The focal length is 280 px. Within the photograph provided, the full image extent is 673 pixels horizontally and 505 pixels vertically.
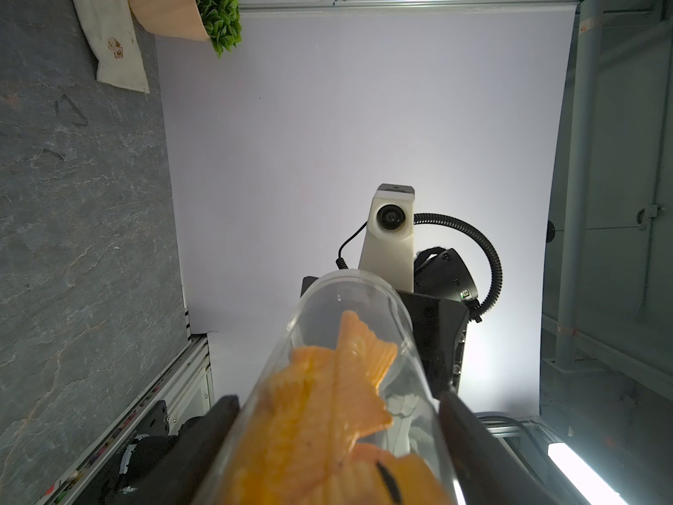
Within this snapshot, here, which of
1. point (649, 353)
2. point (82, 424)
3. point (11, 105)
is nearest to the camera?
point (11, 105)

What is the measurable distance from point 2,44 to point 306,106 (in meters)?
0.467

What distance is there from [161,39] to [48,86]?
1.096ft

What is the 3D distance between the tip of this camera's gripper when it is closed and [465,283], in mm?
203

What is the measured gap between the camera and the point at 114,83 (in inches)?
16.62

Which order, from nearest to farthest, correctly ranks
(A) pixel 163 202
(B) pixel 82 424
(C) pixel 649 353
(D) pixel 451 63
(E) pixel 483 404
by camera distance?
(B) pixel 82 424, (A) pixel 163 202, (D) pixel 451 63, (E) pixel 483 404, (C) pixel 649 353

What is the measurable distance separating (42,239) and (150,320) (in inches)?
9.11

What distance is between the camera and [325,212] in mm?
686

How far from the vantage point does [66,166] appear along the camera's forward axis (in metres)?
0.341

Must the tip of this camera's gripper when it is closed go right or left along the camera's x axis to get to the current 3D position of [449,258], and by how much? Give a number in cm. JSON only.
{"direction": "right", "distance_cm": 10.9}

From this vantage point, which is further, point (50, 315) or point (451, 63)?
point (451, 63)

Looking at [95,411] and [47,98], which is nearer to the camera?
[47,98]

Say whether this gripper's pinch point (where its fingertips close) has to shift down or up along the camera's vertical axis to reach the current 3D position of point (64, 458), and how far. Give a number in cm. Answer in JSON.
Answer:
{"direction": "down", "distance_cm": 17.8}

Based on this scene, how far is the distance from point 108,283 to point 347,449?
47.2 centimetres

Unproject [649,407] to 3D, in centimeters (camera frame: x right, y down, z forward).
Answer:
(229.9, 106.6, 213.6)

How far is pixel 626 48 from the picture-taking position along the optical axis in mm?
2044

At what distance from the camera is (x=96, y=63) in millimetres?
393

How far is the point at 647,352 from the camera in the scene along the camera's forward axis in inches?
74.07

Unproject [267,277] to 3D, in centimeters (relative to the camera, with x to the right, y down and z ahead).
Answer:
(-17.4, 5.9, 70.7)

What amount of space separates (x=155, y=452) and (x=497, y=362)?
31.31 inches

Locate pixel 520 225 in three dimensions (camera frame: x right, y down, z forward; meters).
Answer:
(0.467, -0.065, 0.730)

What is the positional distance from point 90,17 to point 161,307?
1.406ft

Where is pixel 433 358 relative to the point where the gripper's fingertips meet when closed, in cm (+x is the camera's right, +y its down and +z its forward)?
(7.0, 2.0, 10.5)

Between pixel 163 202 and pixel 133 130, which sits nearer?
pixel 133 130

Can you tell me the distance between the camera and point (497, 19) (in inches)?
25.03

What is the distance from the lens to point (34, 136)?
0.302m

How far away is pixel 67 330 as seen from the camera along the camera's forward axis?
0.335 m
